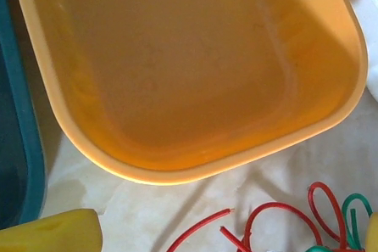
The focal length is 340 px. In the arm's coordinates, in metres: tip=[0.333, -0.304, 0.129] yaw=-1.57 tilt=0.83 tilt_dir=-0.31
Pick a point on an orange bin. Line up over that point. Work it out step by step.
Orange bin: at (177, 27)
Going straight down, the gripper lands at: (171, 222)
Error right in the image ≈ -0.005 m
Error up in the image ≈ 0.124 m
Image right, in the arm's axes = (cos(yaw), sin(yaw)) = (cos(-1.57), sin(-1.57)) = (0.001, -1.000)
Image up, in the arm's axes = (-sin(yaw), cos(yaw)) = (1.000, 0.001)
Move = error right · image right + error up · image up = -0.005 · (0.001, -1.000) + 0.124 · (1.000, 0.001) = (0.124, 0.005) m
Target = tip + move = (0.333, -0.304) + (0.124, 0.005) = (0.457, -0.299) m
Length of the move = √(0.124² + 0.005²) = 0.124 m
Already lined up (within 0.02 m)? 0.124 ≥ 0.02, so no
